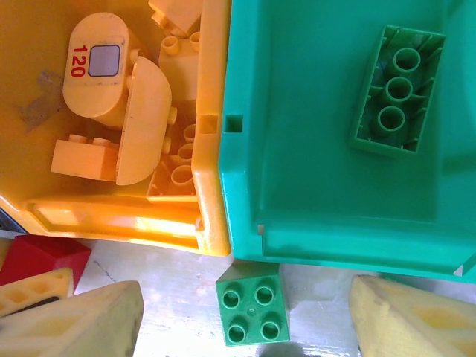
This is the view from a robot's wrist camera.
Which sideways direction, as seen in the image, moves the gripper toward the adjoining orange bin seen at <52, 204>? Left
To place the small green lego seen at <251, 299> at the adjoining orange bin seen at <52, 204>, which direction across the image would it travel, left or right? Left
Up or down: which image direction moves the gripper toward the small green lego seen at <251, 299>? Down
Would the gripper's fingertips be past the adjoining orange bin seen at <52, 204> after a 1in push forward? No
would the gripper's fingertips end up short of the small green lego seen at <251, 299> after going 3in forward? No
